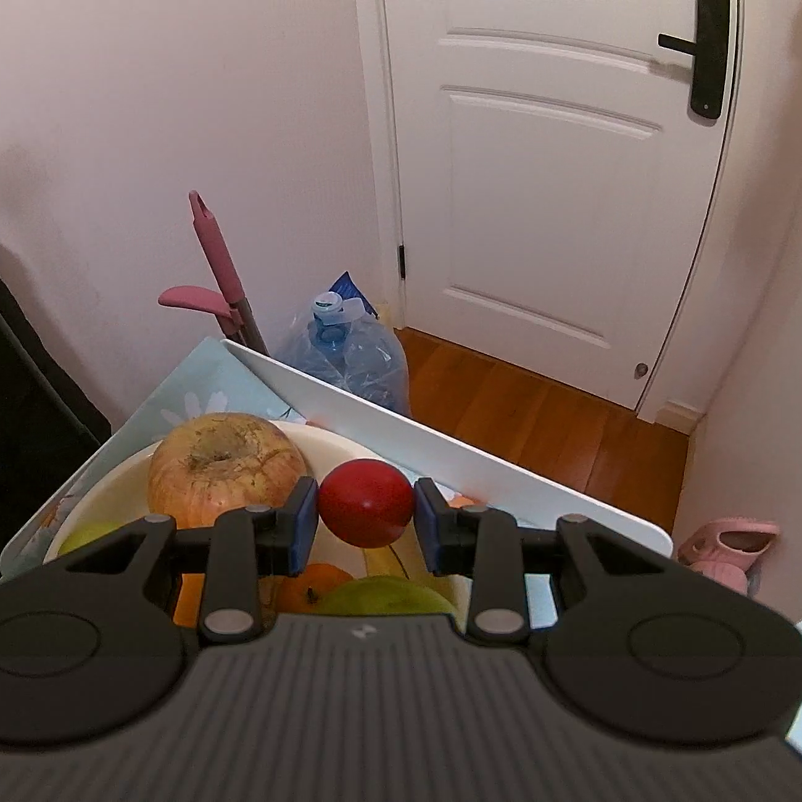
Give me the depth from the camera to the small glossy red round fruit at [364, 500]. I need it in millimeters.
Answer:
Roughly 129 millimeters.
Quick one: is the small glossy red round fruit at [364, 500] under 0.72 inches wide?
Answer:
Nope
